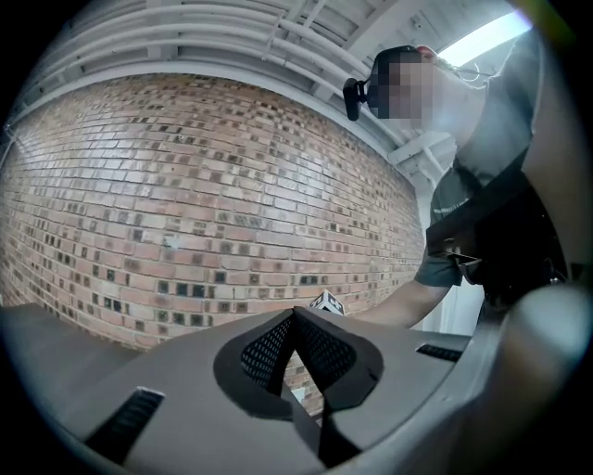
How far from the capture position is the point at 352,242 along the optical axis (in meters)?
0.88

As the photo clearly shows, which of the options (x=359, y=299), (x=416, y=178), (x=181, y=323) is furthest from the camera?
(x=416, y=178)

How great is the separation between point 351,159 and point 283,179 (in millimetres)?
716

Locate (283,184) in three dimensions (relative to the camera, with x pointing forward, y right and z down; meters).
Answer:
(0.707, -0.071, -0.271)

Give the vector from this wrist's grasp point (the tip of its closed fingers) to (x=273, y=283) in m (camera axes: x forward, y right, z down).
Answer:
(0.491, -0.113, 0.159)

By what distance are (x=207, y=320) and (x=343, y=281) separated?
2.362 feet

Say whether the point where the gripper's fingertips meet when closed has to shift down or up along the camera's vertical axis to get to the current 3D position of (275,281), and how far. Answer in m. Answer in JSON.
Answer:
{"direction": "down", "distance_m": 0.153}

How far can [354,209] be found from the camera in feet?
3.08

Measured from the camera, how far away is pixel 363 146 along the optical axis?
120.9cm

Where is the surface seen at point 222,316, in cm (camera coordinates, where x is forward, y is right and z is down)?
(47.8, -30.0, 32.6)

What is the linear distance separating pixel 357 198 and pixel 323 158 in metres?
0.38

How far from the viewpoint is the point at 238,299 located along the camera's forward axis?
0.52 meters

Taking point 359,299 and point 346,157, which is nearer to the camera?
point 359,299

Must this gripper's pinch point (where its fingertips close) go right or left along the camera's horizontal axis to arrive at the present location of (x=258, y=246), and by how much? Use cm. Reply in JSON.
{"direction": "left", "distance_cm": 17.6}

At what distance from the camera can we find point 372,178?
1155 mm

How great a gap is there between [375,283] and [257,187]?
1021mm

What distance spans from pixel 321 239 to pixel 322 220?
11.4cm

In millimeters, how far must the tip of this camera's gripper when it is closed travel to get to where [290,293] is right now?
564

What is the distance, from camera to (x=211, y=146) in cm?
55.7

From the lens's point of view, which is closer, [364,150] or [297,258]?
[297,258]

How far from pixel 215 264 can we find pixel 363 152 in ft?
4.93

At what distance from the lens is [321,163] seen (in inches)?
34.16

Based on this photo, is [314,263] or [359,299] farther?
[359,299]

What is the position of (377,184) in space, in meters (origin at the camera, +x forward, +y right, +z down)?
(1.180, 0.759, -0.490)

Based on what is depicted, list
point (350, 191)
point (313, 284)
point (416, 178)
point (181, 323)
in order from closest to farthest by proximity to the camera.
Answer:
point (181, 323)
point (313, 284)
point (350, 191)
point (416, 178)

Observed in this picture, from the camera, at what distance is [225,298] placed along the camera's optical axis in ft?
1.64

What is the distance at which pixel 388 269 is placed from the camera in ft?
3.46
